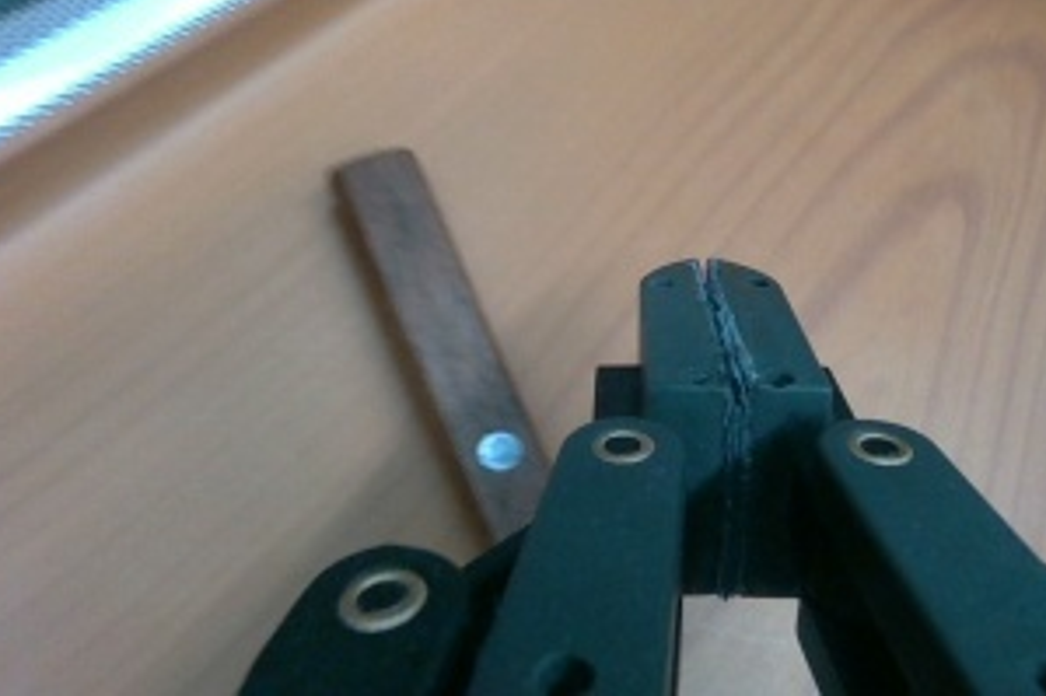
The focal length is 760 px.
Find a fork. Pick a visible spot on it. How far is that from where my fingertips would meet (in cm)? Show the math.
Where the fingertips would meet: pixel (705, 319), depth ≈ 11.2 cm
Fork: pixel (439, 330), depth ≈ 13.0 cm
Ahead = object depth − fingertip depth = 13.0 − 11.2 = 1.8 cm
Right of the fingertips ≈ -4.4 cm
Down from the fingertips ≈ 0.3 cm
Total distance = √(ahead² + right² + down²) = √(1.8² + (-4.4)² + 0.3²) = 4.8 cm
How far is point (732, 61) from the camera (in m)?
0.190
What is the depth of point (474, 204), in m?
0.148
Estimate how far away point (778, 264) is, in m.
0.161
